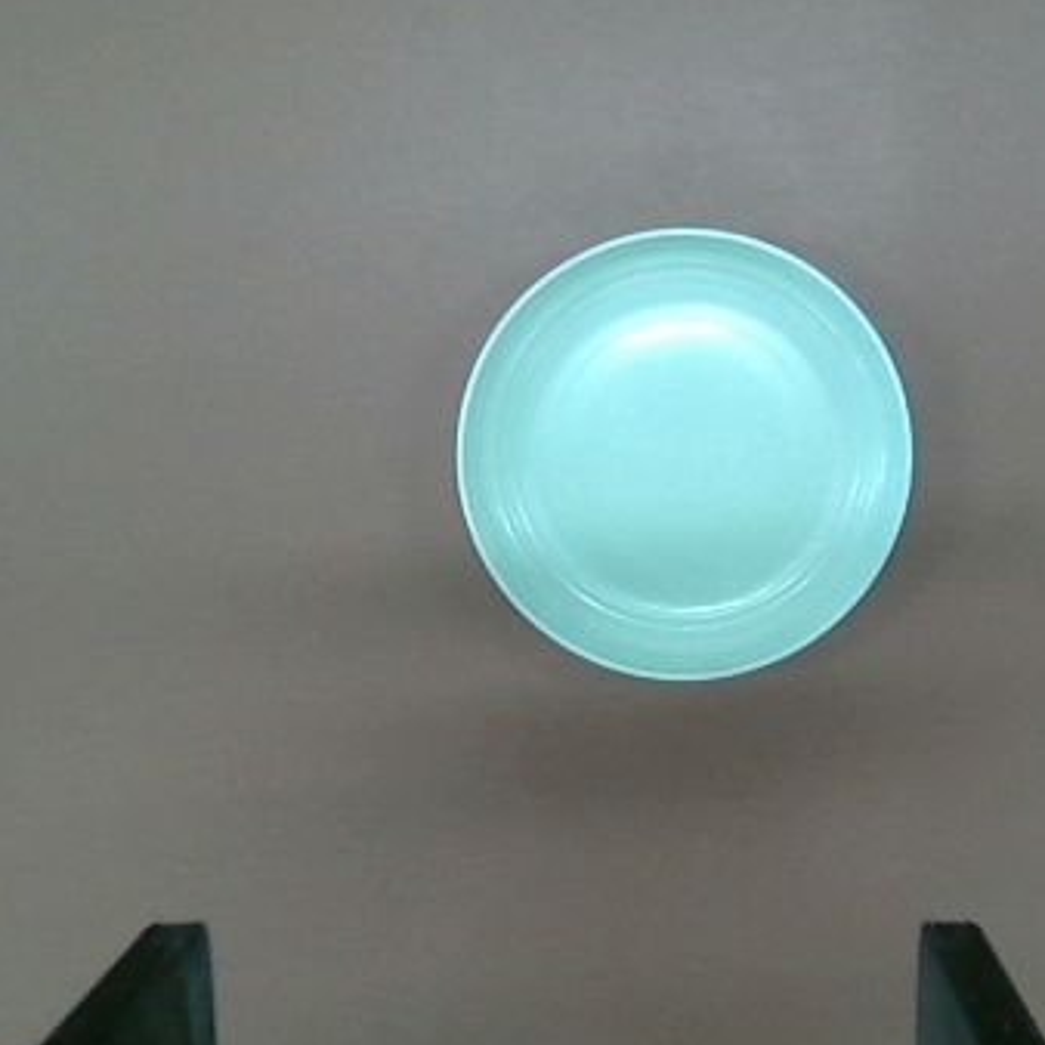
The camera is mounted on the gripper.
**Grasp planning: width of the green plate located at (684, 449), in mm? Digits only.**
195

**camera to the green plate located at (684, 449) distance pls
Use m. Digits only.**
0.536

